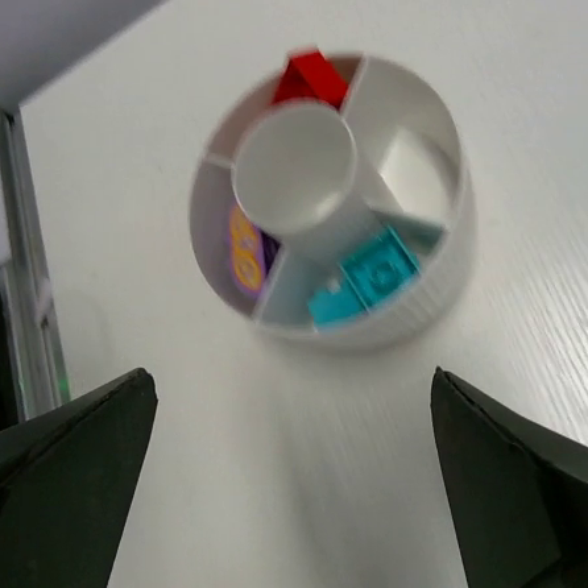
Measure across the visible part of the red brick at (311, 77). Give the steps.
Real span ≈ 3.2 cm
Endpoints: (283, 76), (344, 80)
Apparent span = sqrt((344 - 283)^2 + (80 - 76)^2) = 61 px
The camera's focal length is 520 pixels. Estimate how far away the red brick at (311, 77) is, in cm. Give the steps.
Depth = focal length * real span / apparent span = 520 * 3.2 / 61 = 27.3 cm
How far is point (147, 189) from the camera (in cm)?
42.7
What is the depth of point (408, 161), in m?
0.316
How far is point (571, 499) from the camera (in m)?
0.070
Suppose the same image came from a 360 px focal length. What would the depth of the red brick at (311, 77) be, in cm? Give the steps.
Depth = focal length * real span / apparent span = 360 * 3.2 / 61 = 18.9 cm
